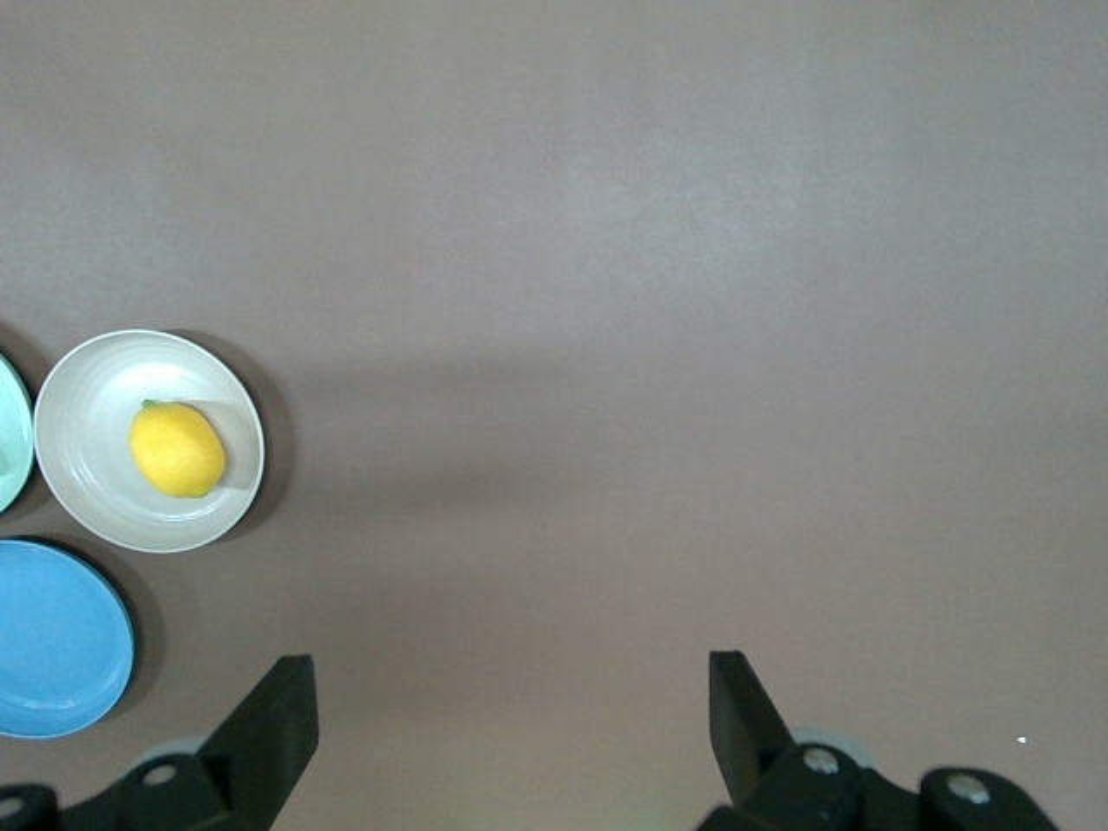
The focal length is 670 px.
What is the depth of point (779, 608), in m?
0.62
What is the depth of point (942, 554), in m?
0.61
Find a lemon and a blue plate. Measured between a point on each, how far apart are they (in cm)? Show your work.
Lemon: pixel (179, 454), depth ≈ 53.9 cm
Blue plate: pixel (66, 639), depth ≈ 62.5 cm
Gap in the image plane ≈ 23.8 cm
Depth gap = 62.5 − 53.9 = 8.6 cm
Straight-line distance = √(gap in the image plane² + depth gap²) = √(23.8² + 8.6²) = 25.3 cm
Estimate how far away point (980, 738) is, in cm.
64.9
